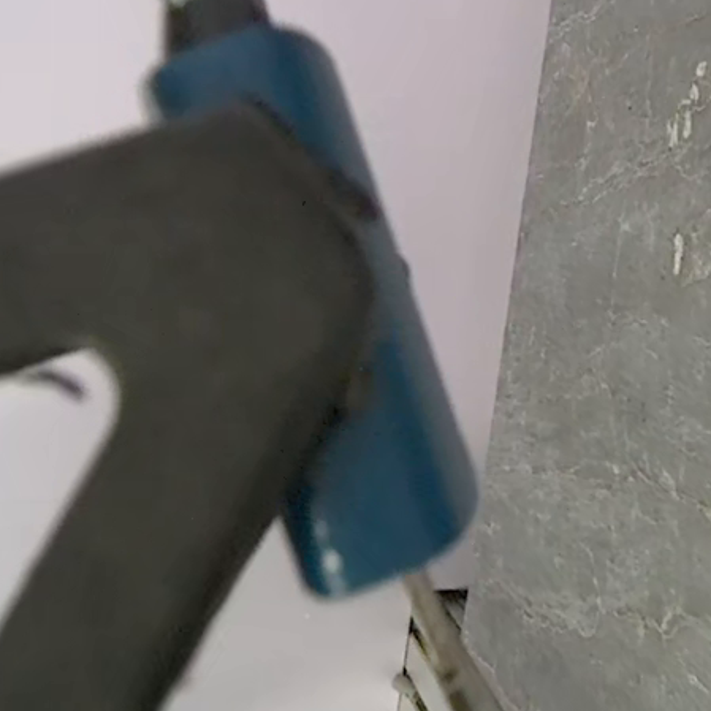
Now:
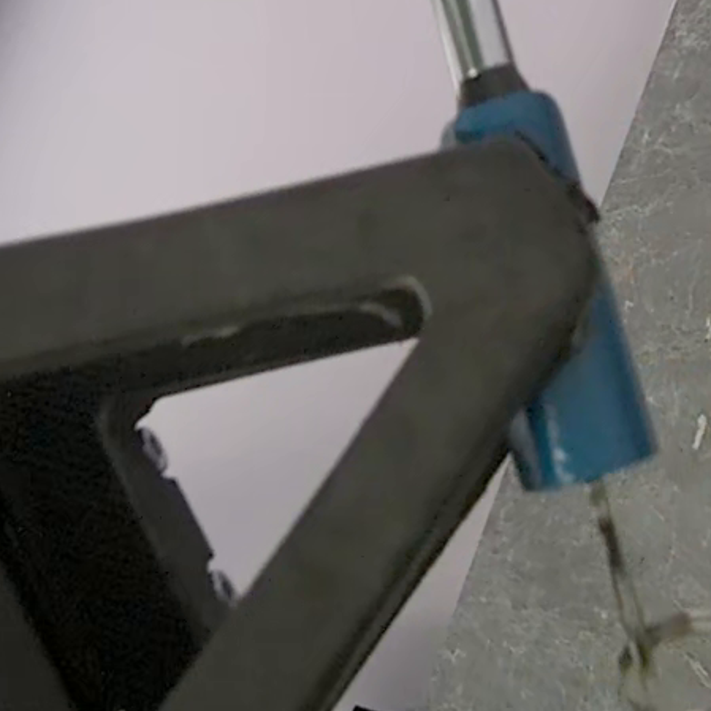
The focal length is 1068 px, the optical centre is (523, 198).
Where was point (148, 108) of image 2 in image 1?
[24, 38]
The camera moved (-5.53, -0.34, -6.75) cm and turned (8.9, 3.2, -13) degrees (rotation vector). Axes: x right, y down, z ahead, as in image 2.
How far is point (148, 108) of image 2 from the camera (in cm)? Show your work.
In image 1: (24, 38)
Lens distortion: small, but non-square pixels can throw off triangulation
Depth by eye ≈ 59.3 cm
